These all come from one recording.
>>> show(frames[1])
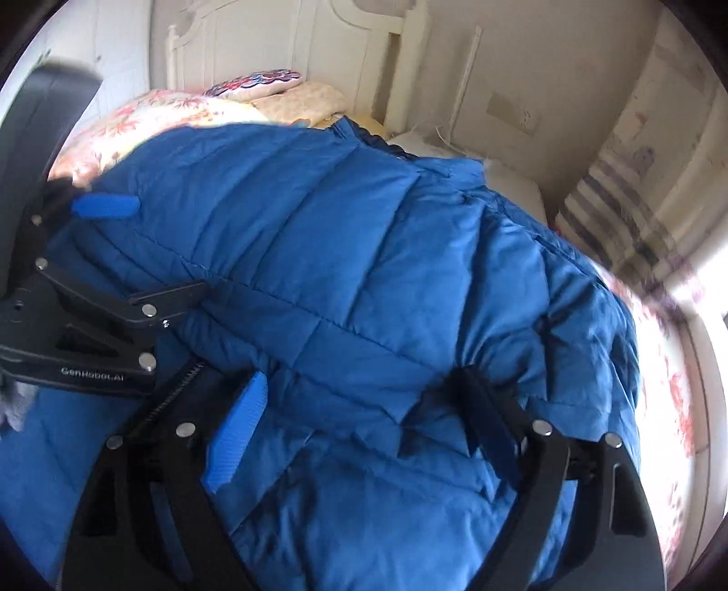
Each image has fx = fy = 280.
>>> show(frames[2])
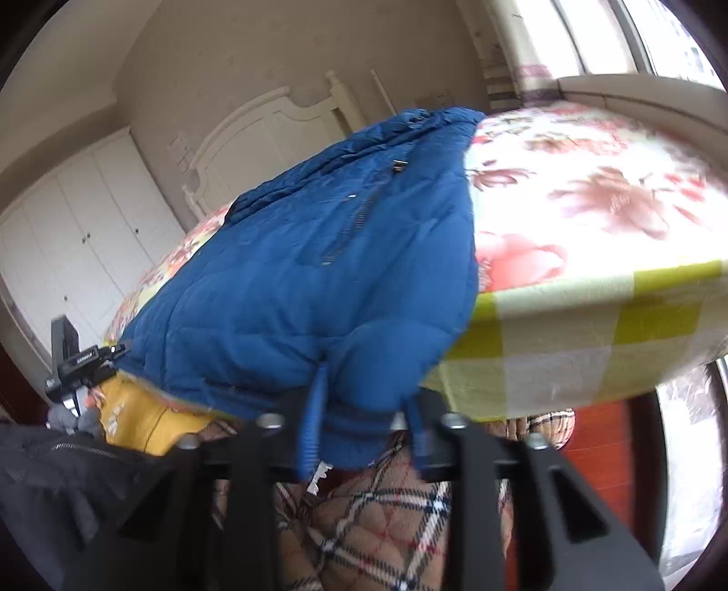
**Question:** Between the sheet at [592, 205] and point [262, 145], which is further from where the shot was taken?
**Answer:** point [262, 145]

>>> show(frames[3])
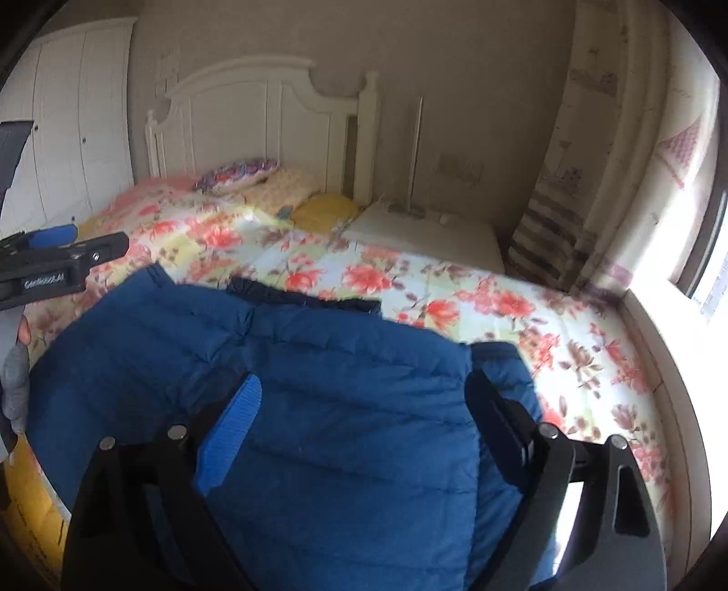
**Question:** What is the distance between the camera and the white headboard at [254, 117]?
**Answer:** approximately 105.0 centimeters

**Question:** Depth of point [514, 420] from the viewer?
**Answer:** approximately 7.6 centimeters

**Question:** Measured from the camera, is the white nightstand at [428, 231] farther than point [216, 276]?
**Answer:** yes

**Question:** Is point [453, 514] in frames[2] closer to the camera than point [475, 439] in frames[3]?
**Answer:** yes

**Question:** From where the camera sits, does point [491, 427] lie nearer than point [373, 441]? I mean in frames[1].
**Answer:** yes

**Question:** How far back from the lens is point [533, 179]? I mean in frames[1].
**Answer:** approximately 82.3 centimeters

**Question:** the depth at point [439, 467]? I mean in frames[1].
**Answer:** approximately 9.9 centimeters

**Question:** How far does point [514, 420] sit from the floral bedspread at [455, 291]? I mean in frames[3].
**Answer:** approximately 36.5 centimeters

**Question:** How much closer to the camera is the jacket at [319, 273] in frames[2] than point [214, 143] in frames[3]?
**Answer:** 102.3 centimeters

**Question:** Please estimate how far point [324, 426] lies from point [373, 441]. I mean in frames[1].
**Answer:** approximately 2.1 centimeters

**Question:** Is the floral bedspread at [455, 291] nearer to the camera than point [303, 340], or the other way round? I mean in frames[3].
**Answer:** point [303, 340]

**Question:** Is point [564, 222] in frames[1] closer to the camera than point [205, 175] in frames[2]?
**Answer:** yes

